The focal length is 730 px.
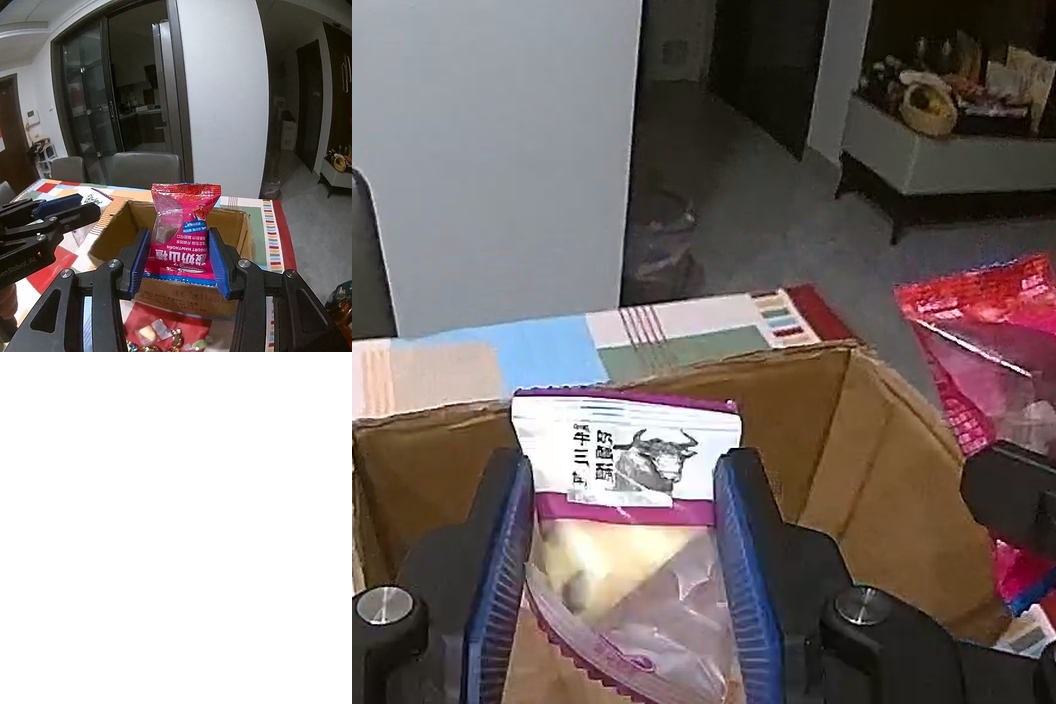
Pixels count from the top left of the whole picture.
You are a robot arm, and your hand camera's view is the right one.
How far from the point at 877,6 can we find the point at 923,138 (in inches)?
20.13

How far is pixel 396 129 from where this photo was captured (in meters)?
1.156

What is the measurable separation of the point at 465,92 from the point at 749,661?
4.109ft

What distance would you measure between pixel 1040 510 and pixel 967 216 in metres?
2.662

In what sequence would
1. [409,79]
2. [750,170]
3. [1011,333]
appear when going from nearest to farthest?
[1011,333], [409,79], [750,170]

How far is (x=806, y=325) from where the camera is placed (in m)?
0.615

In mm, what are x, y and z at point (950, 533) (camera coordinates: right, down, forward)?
(107, 79, 298)

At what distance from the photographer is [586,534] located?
0.119 meters

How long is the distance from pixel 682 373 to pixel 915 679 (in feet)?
0.788

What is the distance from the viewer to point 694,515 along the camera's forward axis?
125mm

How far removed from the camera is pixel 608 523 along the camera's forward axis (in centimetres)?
12.1

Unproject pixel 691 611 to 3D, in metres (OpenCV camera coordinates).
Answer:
(-0.001, 0.044, 0.118)

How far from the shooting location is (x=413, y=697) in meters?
0.070

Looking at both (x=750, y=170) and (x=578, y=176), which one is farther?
(x=750, y=170)

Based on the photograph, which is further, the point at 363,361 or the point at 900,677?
the point at 363,361

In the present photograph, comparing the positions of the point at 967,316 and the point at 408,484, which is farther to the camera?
the point at 408,484

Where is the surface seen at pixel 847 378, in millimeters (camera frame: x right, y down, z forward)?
(69, 13, 348)

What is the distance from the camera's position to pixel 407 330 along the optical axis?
1.416 m

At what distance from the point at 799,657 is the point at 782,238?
2.247 metres

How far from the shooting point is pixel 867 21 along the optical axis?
2.283 m

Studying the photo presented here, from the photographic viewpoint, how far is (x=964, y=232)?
8.199 feet

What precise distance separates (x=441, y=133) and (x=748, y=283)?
1059 mm

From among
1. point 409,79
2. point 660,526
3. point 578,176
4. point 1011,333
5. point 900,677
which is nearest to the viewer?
point 900,677
